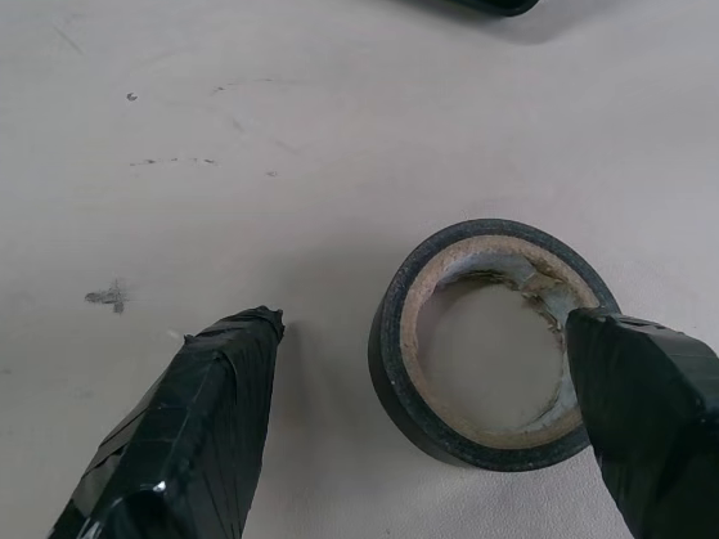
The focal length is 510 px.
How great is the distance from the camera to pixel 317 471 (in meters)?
0.092

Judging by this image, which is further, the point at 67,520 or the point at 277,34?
the point at 277,34

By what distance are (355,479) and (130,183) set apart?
7.8 cm

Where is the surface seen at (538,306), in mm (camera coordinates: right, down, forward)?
(39, 8, 109)

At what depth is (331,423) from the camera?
96 mm

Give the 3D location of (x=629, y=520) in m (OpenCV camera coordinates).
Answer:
(0.041, 0.038, 0.074)

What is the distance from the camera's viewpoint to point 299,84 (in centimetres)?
12.4

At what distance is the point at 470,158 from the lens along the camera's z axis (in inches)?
4.74

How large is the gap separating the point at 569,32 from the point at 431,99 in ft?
0.147

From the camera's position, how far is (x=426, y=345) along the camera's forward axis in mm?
103

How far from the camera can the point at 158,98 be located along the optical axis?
12.0cm

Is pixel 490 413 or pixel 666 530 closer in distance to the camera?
pixel 666 530

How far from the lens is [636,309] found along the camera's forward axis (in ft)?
0.355

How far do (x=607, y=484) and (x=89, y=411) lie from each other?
92 mm

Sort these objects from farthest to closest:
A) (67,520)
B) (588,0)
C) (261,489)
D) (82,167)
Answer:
(588,0) > (82,167) > (261,489) > (67,520)

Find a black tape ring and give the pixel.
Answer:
[490,345]

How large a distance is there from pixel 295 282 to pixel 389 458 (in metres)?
0.040

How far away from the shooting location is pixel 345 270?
10.8 cm
